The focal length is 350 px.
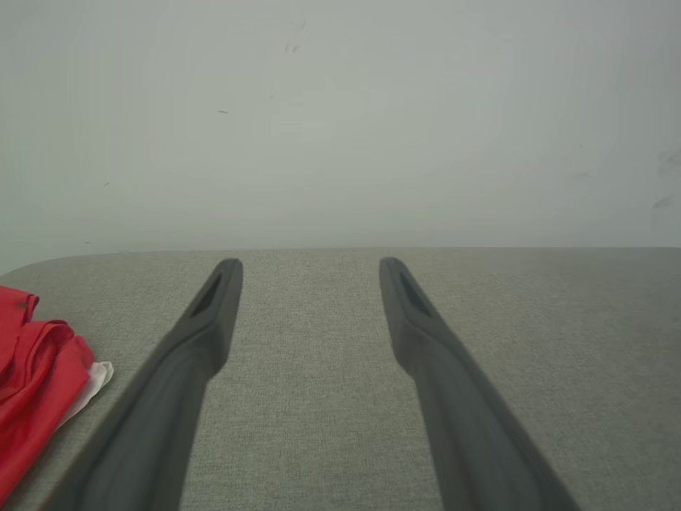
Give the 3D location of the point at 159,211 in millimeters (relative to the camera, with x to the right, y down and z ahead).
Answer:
(-315, -77, 583)

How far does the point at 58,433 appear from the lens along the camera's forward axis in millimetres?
221

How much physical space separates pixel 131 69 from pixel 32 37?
13.8 cm

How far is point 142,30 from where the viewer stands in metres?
0.458

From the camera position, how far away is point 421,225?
65.6 centimetres

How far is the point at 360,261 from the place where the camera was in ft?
1.456

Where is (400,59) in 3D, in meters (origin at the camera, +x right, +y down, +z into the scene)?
(0.090, -0.296, 0.519)

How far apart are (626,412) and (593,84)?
0.549 metres

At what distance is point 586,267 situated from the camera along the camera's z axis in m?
0.464

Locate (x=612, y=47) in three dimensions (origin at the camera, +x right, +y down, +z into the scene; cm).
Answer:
(43.9, -33.6, 55.1)

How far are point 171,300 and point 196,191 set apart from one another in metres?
0.281

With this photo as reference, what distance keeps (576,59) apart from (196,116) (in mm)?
612

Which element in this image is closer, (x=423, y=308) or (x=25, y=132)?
(x=423, y=308)

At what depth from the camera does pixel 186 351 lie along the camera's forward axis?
73 millimetres

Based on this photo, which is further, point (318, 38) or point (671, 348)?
point (318, 38)

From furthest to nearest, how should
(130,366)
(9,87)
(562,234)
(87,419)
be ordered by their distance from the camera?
(562,234), (9,87), (130,366), (87,419)

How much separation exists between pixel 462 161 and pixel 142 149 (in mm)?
532

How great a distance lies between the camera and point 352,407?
254mm

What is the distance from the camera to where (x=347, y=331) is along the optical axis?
0.321 metres

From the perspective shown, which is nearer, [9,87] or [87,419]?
[87,419]

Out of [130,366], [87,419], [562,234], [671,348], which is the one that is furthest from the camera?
[562,234]

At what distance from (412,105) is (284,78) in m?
0.206

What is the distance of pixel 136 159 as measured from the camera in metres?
0.538
